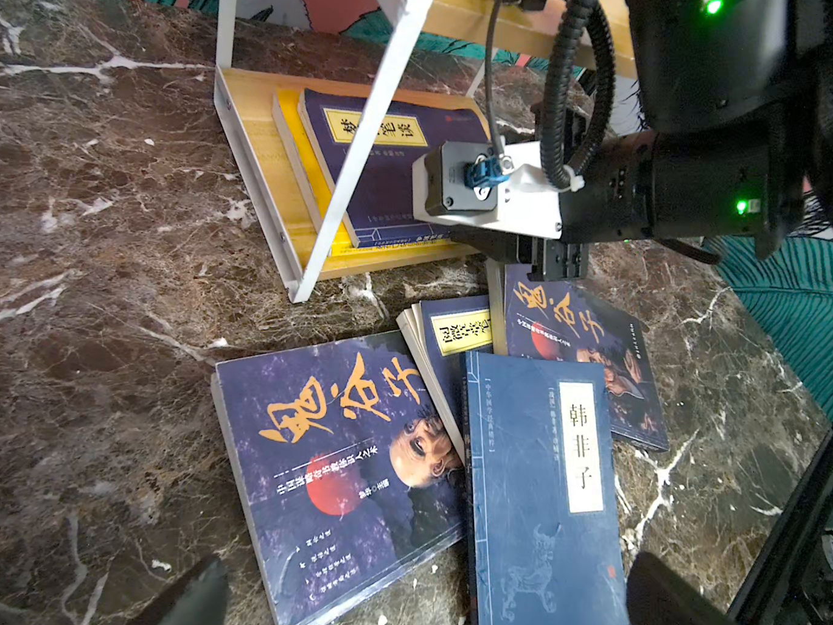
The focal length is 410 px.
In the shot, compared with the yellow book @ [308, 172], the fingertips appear lower.
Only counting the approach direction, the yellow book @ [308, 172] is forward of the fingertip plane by 0.27 metres.
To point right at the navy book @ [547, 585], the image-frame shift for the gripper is down.
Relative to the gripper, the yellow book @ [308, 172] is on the left.
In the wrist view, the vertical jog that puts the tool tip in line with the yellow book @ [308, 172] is 0.06 metres up.
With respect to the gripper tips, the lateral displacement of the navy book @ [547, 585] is 0.09 metres to the right.
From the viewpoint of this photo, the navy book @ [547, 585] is 0.29 metres away.
